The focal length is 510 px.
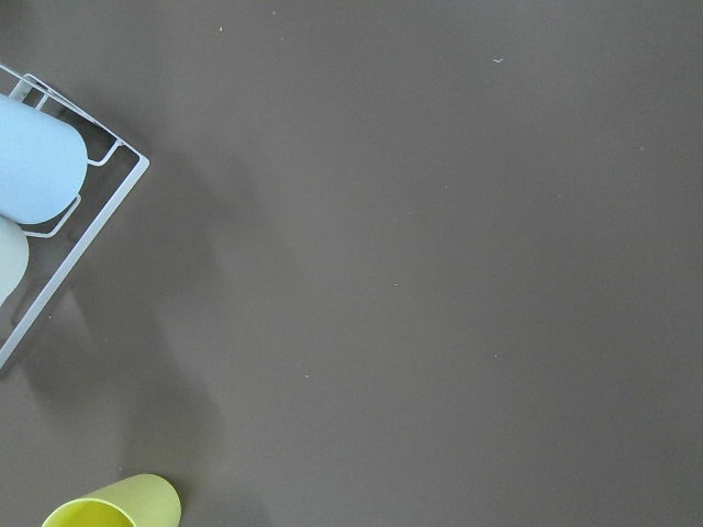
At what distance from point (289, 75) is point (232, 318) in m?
0.207

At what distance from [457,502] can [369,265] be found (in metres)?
0.194

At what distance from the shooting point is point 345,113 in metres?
0.419

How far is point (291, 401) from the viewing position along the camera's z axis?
0.405 metres

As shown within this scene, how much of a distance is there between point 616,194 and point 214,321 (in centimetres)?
33.4

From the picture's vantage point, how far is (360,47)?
42.2cm

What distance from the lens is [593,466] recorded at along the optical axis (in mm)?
385

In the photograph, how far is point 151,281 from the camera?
42.1 cm

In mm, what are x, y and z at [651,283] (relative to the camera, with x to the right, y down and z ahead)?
(230, 13, 392)

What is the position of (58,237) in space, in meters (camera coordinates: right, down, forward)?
(-0.246, -0.024, 0.429)

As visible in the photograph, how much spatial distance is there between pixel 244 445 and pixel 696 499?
1.133 feet

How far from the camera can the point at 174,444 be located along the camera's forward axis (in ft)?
1.343

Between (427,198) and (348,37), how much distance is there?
0.491 ft

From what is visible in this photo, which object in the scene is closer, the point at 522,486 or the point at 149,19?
the point at 522,486

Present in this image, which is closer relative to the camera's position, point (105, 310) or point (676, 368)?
point (676, 368)

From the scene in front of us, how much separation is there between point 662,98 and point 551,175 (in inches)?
4.19

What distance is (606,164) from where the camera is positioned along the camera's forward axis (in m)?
0.401

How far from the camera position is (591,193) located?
0.400 metres

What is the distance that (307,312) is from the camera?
16.12 inches

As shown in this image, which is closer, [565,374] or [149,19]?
[565,374]

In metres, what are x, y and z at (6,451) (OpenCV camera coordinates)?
(-0.286, 0.153, 0.419)
